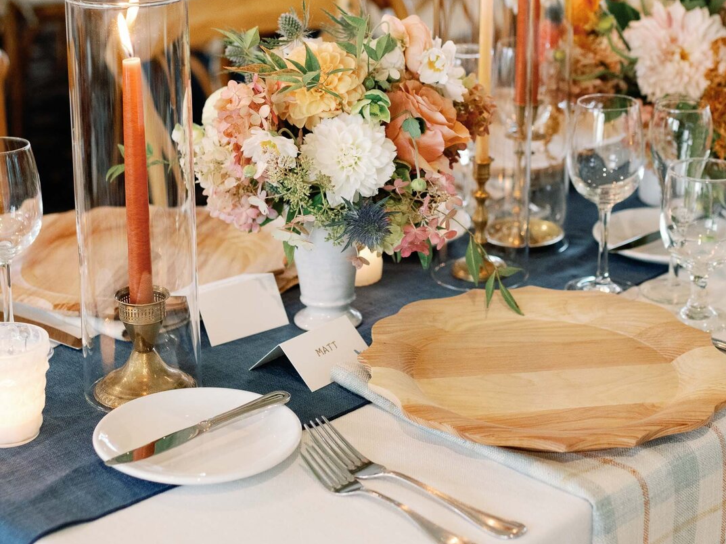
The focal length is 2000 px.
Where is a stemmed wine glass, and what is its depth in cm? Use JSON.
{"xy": [667, 148], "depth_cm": 190.3}
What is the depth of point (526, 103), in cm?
191.7
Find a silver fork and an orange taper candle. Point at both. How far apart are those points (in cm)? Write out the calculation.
Silver fork: pixel (383, 471), depth ~ 149.2 cm
Orange taper candle: pixel (135, 170), depth ~ 156.0 cm
Gap in the image plane ~ 29.7 cm
Depth gap = 156.0 - 149.2 = 6.8 cm
Total distance = sqrt(gap in the image plane**2 + depth gap**2) = sqrt(29.7**2 + 6.8**2) = 30.5 cm
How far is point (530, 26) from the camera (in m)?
1.898
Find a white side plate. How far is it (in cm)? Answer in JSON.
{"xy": [205, 450], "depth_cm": 151.8}
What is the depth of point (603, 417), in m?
1.557
